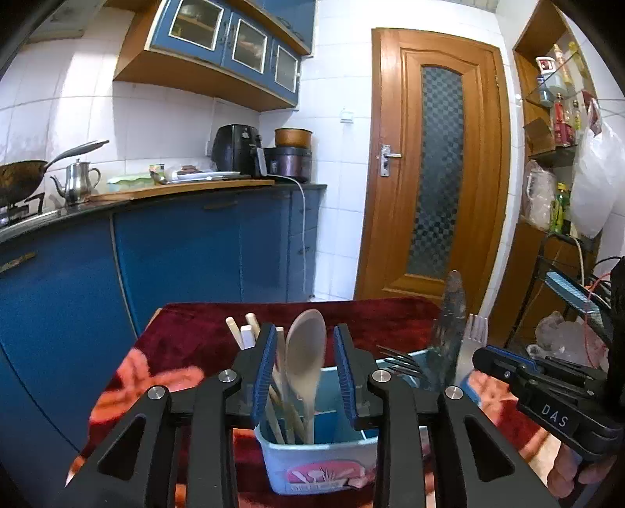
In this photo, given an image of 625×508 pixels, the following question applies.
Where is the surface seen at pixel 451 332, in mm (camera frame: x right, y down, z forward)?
(109, 49, 155)

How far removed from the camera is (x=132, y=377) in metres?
0.221

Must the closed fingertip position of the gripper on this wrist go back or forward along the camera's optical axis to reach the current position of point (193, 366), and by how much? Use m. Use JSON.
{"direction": "forward", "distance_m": 0.137}

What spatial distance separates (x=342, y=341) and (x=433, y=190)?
1330mm

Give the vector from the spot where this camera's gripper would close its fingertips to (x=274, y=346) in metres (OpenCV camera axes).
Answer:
(-0.015, 0.001, -0.025)

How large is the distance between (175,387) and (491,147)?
160.6 centimetres

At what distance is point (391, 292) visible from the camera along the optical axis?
1402 millimetres

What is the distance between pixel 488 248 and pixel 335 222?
977 millimetres

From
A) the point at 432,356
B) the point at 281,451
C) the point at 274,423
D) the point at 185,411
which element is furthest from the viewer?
the point at 432,356

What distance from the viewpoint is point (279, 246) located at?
1146mm

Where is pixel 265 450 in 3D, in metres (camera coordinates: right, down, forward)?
(-0.023, 0.100, 0.103)

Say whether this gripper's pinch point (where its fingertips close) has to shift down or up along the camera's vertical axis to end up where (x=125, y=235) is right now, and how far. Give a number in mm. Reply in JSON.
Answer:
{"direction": "up", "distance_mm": 109}

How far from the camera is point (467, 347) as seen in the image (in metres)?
0.179

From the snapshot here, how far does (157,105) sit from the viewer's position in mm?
768

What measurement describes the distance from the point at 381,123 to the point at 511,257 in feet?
3.371

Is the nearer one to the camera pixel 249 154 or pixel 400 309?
pixel 400 309

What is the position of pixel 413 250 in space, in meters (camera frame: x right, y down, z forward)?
(0.613, -0.099, 1.294)

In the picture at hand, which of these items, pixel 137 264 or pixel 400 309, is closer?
pixel 400 309

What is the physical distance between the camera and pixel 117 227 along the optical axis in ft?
1.367

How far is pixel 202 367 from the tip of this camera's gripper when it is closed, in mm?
214

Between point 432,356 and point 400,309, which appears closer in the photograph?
point 432,356

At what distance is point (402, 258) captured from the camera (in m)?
1.323

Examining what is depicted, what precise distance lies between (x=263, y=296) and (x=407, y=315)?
784 millimetres

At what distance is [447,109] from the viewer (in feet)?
3.153

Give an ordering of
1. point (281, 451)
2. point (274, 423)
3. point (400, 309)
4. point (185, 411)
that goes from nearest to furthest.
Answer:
point (185, 411) < point (281, 451) < point (274, 423) < point (400, 309)

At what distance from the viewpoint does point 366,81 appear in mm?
1110

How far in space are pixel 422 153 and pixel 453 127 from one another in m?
0.261
